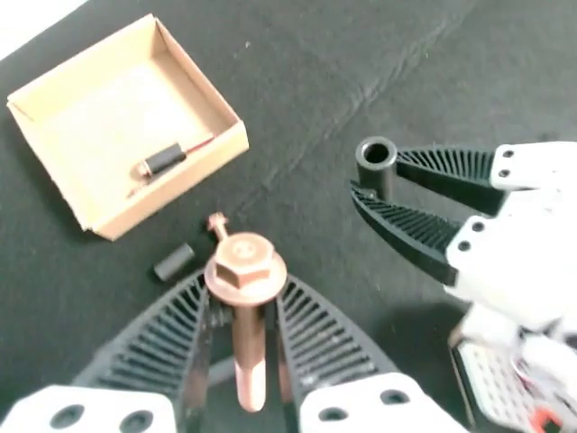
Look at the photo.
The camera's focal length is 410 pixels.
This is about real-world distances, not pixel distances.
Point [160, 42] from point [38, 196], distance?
The distance is about 199 millimetres.
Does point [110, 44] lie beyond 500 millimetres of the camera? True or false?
False
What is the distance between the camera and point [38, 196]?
That's 397 millimetres.
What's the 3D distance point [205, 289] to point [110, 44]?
They're about 388 millimetres apart.
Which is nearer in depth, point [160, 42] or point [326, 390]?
Point [326, 390] is nearer the lens.
